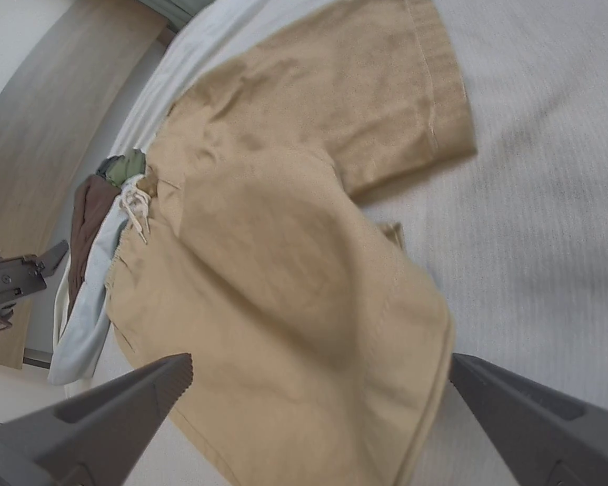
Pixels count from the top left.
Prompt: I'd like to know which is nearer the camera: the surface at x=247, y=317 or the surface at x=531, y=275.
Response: surface at x=531, y=275

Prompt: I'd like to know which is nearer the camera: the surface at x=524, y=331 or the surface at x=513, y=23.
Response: surface at x=524, y=331

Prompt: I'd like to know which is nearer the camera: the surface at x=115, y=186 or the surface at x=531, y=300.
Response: surface at x=531, y=300

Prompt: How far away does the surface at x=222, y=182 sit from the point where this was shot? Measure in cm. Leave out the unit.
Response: 14.7

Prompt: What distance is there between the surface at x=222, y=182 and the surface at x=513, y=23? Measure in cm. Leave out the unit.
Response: 21.6

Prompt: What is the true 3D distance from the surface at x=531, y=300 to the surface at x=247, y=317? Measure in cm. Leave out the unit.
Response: 16.1

